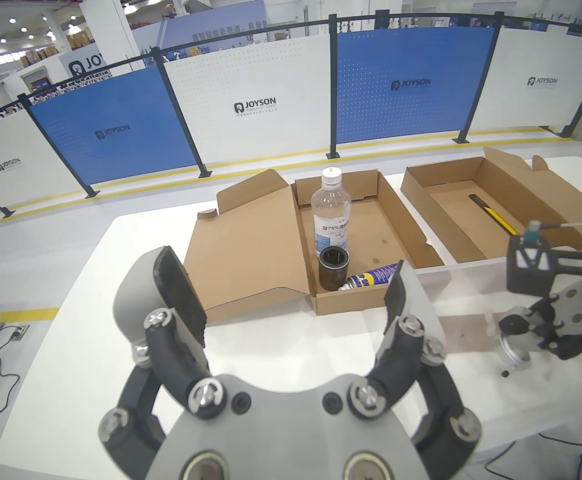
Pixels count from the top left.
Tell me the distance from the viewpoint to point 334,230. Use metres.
0.37m
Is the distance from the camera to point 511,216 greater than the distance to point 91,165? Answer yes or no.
no
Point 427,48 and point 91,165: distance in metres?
3.60m
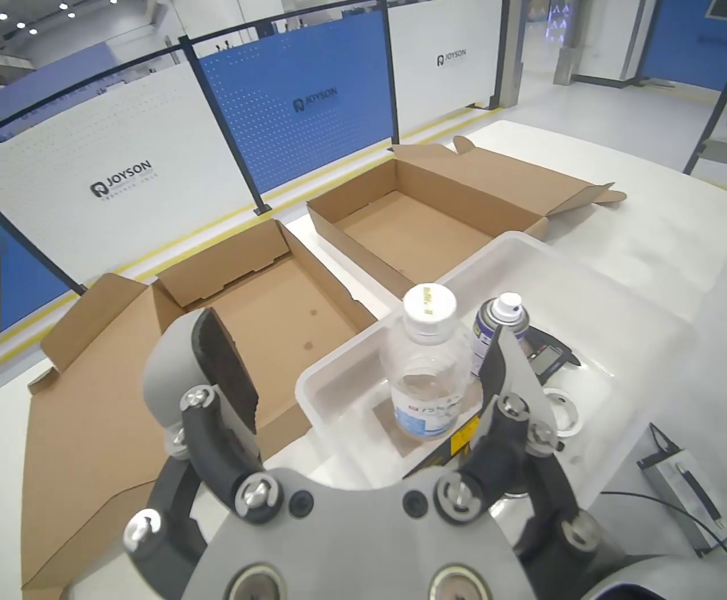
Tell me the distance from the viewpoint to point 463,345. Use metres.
0.17m
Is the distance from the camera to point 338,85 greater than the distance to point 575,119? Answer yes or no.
no
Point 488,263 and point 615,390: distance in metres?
0.19m
